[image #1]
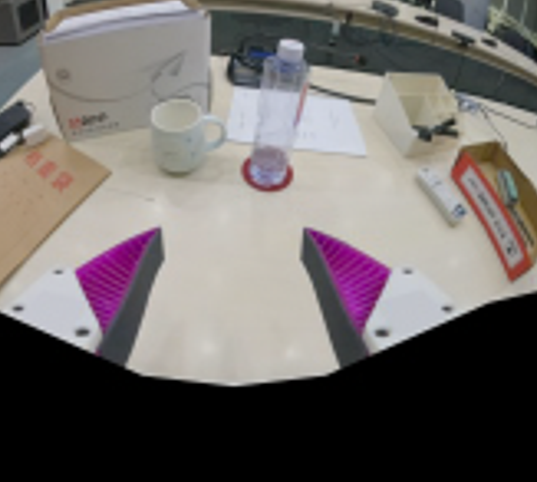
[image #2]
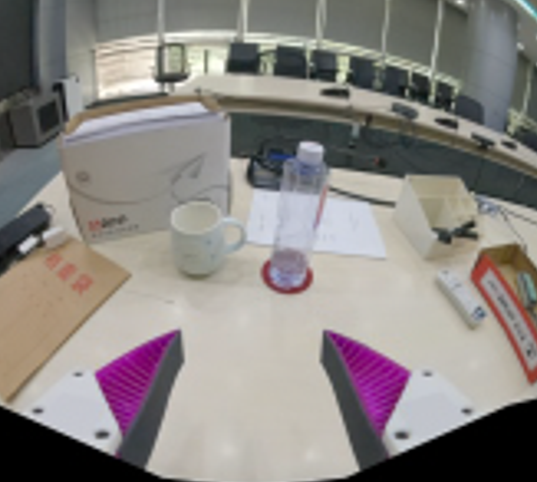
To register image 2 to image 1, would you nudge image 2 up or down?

up

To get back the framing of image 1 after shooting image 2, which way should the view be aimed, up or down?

down

